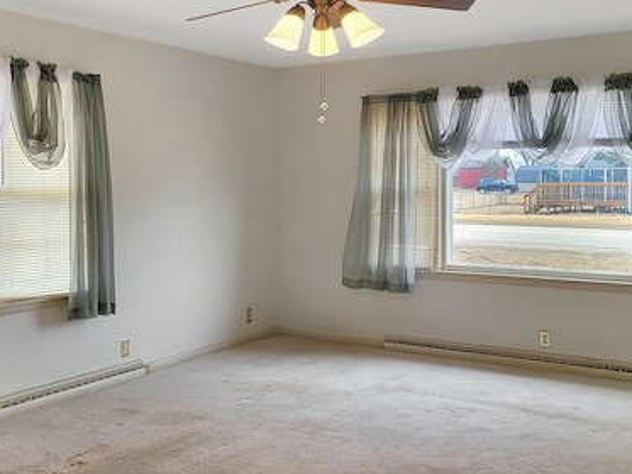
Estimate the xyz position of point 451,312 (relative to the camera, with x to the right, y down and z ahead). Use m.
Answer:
(1.05, 0.59, 5.93)

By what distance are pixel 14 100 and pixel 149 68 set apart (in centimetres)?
122

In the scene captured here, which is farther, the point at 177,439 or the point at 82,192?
the point at 82,192

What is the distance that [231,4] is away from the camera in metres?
4.38

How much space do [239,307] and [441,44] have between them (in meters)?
2.64

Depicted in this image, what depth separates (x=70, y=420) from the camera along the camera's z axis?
14.2 ft

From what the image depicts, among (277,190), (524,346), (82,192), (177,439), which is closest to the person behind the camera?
(177,439)

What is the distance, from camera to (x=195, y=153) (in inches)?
231

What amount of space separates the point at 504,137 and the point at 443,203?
2.28 ft

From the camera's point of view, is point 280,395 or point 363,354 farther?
point 363,354

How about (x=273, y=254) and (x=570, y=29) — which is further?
(x=273, y=254)

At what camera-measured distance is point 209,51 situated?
5.84m

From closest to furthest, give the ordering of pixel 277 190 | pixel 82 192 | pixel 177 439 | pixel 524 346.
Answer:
pixel 177 439 → pixel 82 192 → pixel 524 346 → pixel 277 190

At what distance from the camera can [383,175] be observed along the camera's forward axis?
6.03 metres

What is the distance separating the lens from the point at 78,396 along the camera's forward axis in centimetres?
481

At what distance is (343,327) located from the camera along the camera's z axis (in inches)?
255

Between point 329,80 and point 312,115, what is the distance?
333 mm

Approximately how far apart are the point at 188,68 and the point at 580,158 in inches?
114

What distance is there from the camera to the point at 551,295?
18.2ft

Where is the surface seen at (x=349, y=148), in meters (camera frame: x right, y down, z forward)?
(0.28, -0.73, 6.35)

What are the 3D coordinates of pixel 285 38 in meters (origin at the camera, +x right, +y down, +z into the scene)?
(-0.14, -0.89, 3.47)

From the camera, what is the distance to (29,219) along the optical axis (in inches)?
182

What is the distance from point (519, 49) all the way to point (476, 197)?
3.67 feet
